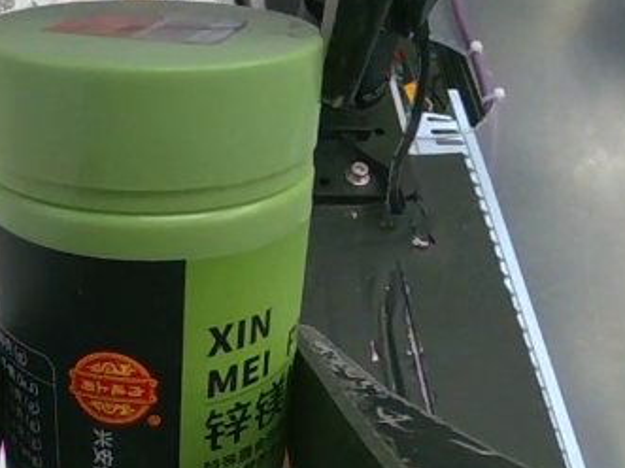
- What's the camera depth reading for point 110,376? Report lengths in centimeters. Use a full sentence.
- The z-distance from the camera to point 110,376 is 10.7 cm.
- I'd like the distance from the camera to point 431,459. Report lengths in centimeters. Use a full sentence.
- From where the picture was taken, point 431,459 is about 8.9 cm away.
- What's the distance to point 191,255 from the camera position? Report lengths in centimeters. Use a full sentence.
- Point 191,255 has a depth from the camera of 10.2 cm.
- Which is closest to the camera between point 36,361 and point 374,208? Use a full sentence.
- Out of point 36,361 and point 374,208, closest to the camera is point 36,361.
